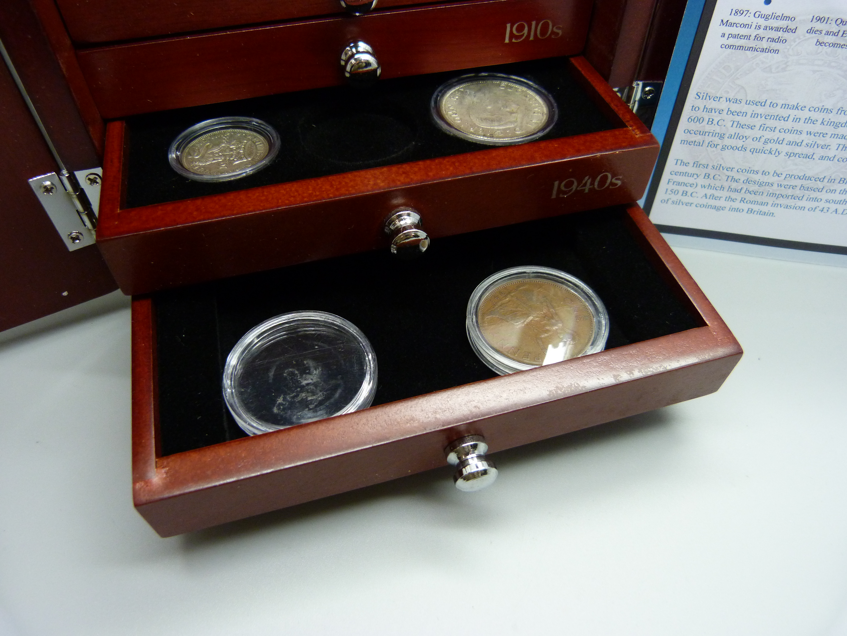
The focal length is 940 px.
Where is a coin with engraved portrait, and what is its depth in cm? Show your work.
Location: (533, 318)
Endpoints: (466, 323), (606, 314)
Apparent span = sqrt((606 - 466)**2 + (323 - 314)**2) = 140 px
Physical span ~ 3.7 cm
Depth = focal length * physical span / apparent span = 940 * 3.7 / 140 = 24.8 cm
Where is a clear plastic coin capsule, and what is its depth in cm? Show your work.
Location: (299, 372)
Endpoints: (224, 391), (373, 354)
Apparent span = sqrt((373 - 224)**2 + (391 - 354)**2) = 154 px
Physical span ~ 3.9 cm
Depth = focal length * physical span / apparent span = 940 * 3.9 / 154 = 23.8 cm
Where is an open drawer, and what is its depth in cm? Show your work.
Location: (412, 365)
Endpoints: (136, 425), (708, 302)
Apparent span = sqrt((708 - 136)**2 + (425 - 302)**2) = 585 px
Physical span ~ 13.9 cm
Depth = focal length * physical span / apparent span = 940 * 13.9 / 585 = 22.3 cm
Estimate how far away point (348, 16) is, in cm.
23.9
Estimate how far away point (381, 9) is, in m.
0.242
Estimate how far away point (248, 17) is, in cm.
23.3
